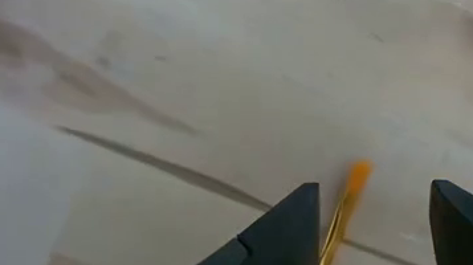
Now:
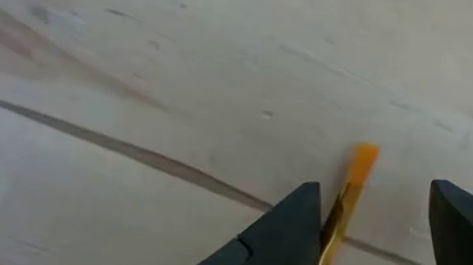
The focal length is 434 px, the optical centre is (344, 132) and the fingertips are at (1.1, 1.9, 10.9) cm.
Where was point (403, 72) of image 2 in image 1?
[391, 101]
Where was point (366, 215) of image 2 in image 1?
[363, 221]
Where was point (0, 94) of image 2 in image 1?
[73, 125]
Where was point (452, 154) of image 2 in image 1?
[435, 168]
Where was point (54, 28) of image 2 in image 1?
[115, 73]
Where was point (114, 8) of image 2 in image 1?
[160, 56]
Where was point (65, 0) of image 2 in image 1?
[123, 51]
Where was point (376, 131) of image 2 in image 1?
[370, 150]
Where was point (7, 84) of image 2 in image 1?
[77, 117]
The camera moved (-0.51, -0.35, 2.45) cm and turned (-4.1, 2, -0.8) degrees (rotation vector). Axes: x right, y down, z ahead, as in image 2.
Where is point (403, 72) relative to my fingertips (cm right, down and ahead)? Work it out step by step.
In image 1: (391, 101)
Lens distortion: small
With the camera's turn undone = (391, 101) rotated by (4.1, -2, 0.8) degrees = (377, 70)
Parallax in x = 377 - 403 = -26 px
Pixels from centre = 377 - 344 = 33 px
Depth = (focal length * move right - pixels from centre * move ahead) / parallax = (434 * (-0.51) - 33 * 2.45) / (-26) = (-221.34 - 80.85) / (-26) = -302.19 / (-26) = 11.6 cm
Right of the camera = (x - centre x) * depth / focal length = (403 - 344) * 11.6 / 434 = 1.6 cm
Down from the camera = (y - centre y) * depth / focal length = (72 - 132) * 11.6 / 434 = -1.6 cm
From the fingertips = (right, down, depth) - fingertips = (1.6, -1.6, 11.6) - (1.1, 1.9, 10.9) = (0.5, -3.5, 0.7) cm
If I closed now, would that point be between the fingertips? no
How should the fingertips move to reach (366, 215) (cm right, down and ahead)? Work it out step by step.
In image 1: (363, 221)
Lens distortion: small
With the camera's turn undone = (363, 221) rotated by (4.1, -2, 0.8) degrees = (347, 189)
Parallax in y = 189 - 215 = -26 px
Pixels from centre = 189 - 132 = 57 px
Depth = (focal length * move down - pixels from centre * move ahead) / parallax = (434 * (-0.35) - 57 * 2.45) / (-26) = (-151.9 - 139.65) / (-26) = -291.55 / (-26) = 11.2 cm
Right of the camera = (x - centre x) * depth / focal length = (366 - 344) * 11.2 / 434 = 0.6 cm
Down from the camera = (y - centre y) * depth / focal length = (215 - 132) * 11.2 / 434 = 2.1 cm
From the fingertips = (right, down, depth) - fingertips = (0.6, 2.1, 11.2) - (1.1, 1.9, 10.9) = (-0.5, 0.2, 0.3) cm
If I closed now, would that point be between the fingertips? yes
